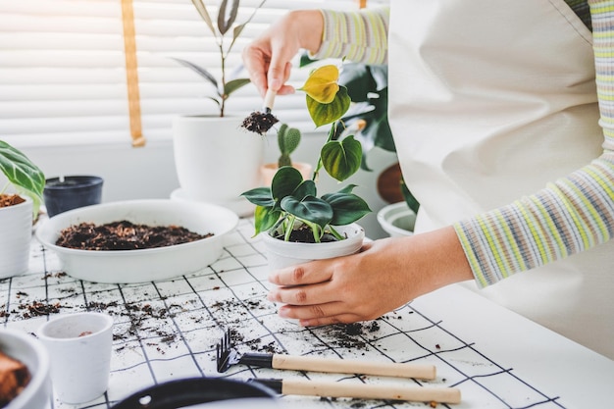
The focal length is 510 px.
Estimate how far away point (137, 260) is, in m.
0.91
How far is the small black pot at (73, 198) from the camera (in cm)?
109.8
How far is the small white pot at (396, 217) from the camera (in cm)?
145.5
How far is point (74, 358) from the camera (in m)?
0.53
